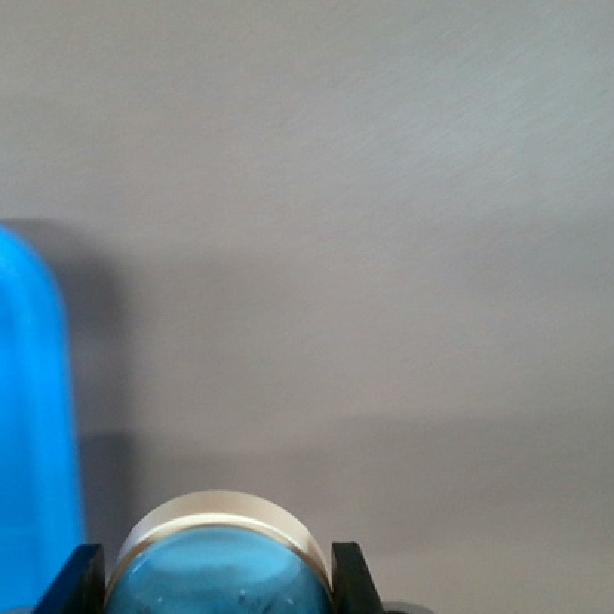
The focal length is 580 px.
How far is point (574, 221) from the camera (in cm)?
22.6
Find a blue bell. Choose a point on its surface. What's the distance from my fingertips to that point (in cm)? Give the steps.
Where the fingertips would meet: at (216, 567), depth ~ 16.4 cm
Blue bell: at (217, 610), depth ~ 12.5 cm
Forward = object depth - fingertip depth = 12.5 - 16.4 = -3.9 cm
Right of the fingertips ~ 0.3 cm
Down from the fingertips ~ -0.5 cm
Distance = sqrt(forward**2 + right**2 + down**2) = sqrt((-3.9)**2 + 0.3**2 + (-0.5)**2) = 3.9 cm
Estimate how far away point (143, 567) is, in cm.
13.2
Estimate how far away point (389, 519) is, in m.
0.257
